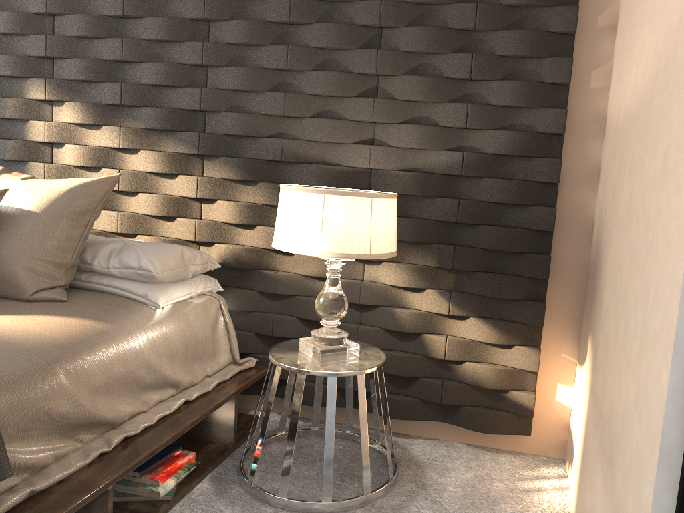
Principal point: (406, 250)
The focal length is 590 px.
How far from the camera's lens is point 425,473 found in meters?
2.36

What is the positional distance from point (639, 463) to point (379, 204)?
117 cm

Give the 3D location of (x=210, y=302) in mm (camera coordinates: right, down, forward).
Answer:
(-850, 227, 2548)

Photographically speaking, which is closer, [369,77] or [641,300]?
[641,300]

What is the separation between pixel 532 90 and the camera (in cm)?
238

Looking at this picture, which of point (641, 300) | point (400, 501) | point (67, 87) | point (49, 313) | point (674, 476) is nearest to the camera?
point (674, 476)

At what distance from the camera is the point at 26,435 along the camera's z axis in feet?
5.12

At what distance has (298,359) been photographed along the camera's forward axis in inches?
84.9

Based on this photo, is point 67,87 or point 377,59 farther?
point 67,87

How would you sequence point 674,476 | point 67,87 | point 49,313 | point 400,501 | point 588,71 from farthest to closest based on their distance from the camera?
point 67,87
point 588,71
point 400,501
point 49,313
point 674,476

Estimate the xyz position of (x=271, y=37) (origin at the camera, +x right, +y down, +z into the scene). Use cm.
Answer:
(-59, -93, 257)

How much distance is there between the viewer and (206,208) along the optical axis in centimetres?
273

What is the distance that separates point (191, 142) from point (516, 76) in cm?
147

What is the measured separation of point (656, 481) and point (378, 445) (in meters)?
1.60

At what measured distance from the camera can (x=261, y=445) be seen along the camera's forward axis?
2104mm

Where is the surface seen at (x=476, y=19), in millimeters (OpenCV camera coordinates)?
(285, -940, 2386)

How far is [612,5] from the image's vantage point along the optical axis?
2371mm

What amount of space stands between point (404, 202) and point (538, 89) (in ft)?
2.37

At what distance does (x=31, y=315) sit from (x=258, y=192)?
1040 mm

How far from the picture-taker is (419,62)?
8.13ft

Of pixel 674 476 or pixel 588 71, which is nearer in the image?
pixel 674 476

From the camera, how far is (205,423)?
7.90ft

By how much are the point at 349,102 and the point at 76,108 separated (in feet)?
4.34
